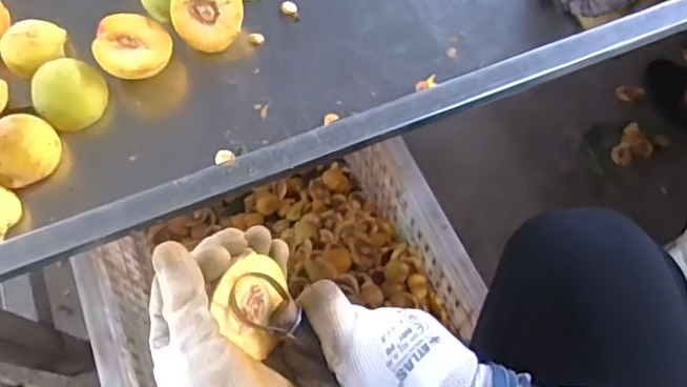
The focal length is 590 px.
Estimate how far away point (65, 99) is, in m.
0.471
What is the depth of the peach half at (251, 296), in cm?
34.3
